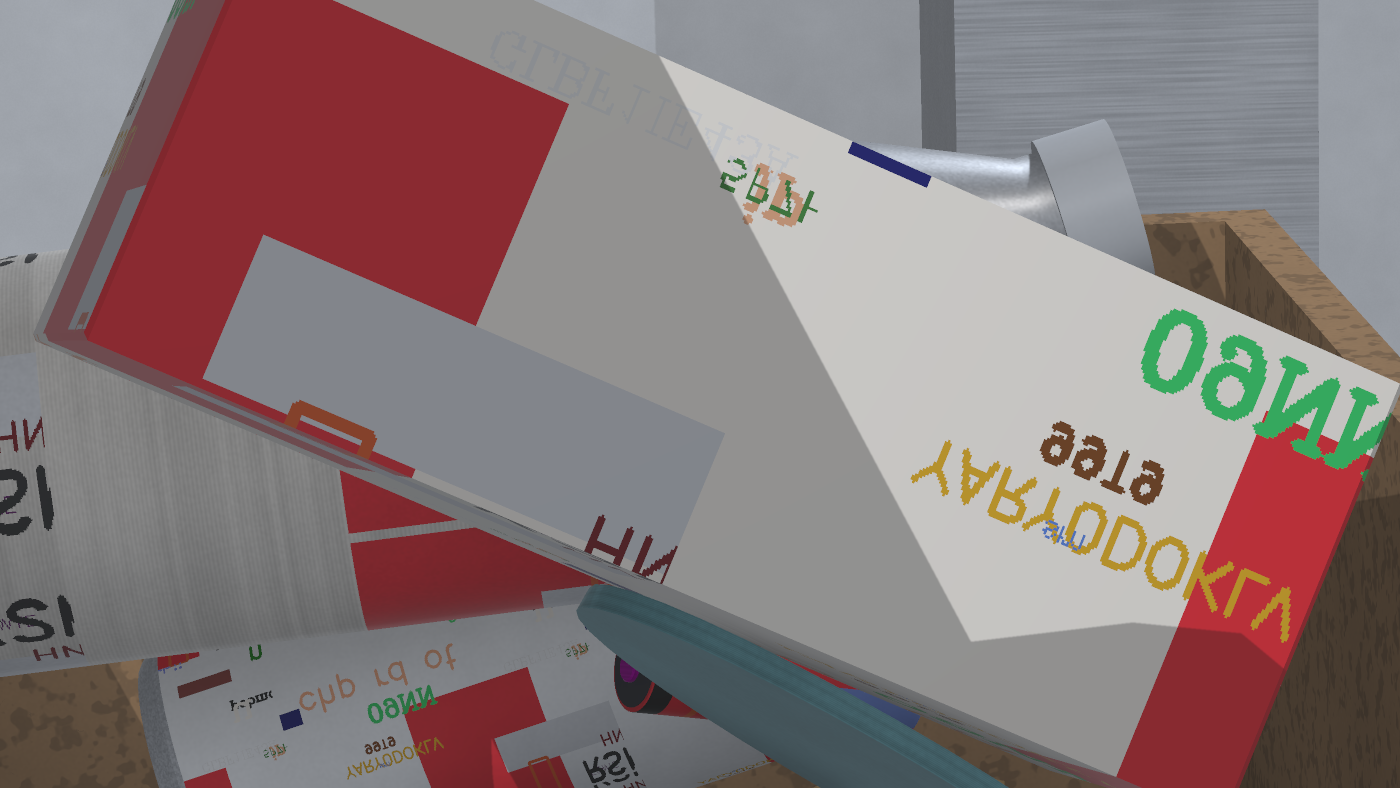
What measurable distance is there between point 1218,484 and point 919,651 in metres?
0.05

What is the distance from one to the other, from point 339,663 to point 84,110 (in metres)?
2.18

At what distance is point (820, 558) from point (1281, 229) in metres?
0.29

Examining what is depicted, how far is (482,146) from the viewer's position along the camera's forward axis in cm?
73.8

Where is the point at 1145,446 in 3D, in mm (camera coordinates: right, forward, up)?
(60, 756, -7)

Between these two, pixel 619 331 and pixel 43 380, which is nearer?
pixel 619 331

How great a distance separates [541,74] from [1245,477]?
110 mm

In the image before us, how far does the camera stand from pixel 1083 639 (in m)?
0.75

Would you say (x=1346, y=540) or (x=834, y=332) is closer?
(x=834, y=332)

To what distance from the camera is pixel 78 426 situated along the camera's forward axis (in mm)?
863

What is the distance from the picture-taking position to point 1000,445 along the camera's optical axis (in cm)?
75.2

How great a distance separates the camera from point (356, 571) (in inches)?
34.33

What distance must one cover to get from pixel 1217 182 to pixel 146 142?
164.8 cm

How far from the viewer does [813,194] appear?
74.7 centimetres

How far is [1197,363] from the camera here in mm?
757

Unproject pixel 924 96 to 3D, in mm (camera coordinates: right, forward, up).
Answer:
(115, 2878, 152)

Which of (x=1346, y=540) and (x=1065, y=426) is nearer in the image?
(x=1065, y=426)

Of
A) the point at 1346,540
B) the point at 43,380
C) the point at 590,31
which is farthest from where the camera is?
the point at 1346,540

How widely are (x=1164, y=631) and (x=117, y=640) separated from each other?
197mm

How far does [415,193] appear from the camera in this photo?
737 millimetres

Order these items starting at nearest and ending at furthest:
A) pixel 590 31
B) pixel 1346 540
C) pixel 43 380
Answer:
pixel 590 31 < pixel 43 380 < pixel 1346 540

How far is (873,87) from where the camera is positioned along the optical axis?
3089mm

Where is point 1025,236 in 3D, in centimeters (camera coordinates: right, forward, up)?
(4.3, 75.2, 2.1)
